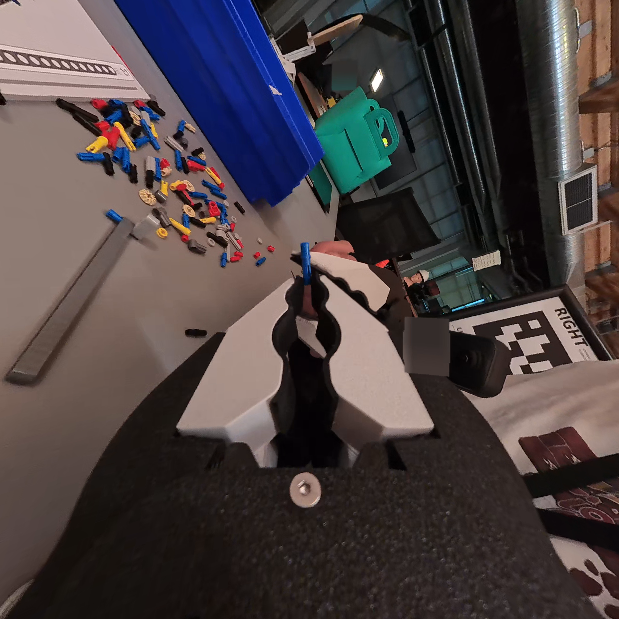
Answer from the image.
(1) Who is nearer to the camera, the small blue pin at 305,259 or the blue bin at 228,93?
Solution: It looks like the small blue pin is nearer.
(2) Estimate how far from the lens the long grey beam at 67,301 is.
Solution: Somewhere near 0.134 meters.
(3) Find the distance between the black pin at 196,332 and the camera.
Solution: 0.199 meters from the camera.
